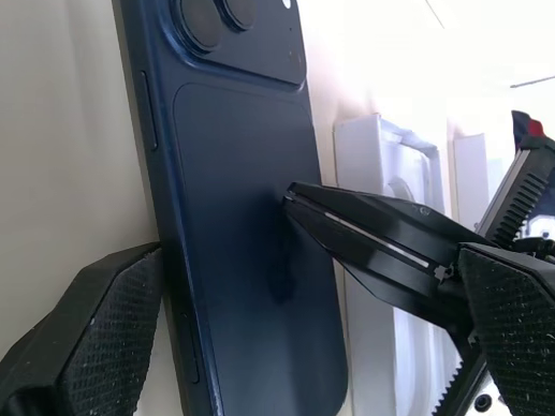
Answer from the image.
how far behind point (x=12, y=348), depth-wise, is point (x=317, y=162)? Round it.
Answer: 9 centimetres
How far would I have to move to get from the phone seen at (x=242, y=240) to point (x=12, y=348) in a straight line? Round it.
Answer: 6 centimetres
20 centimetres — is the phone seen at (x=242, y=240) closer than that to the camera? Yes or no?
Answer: yes
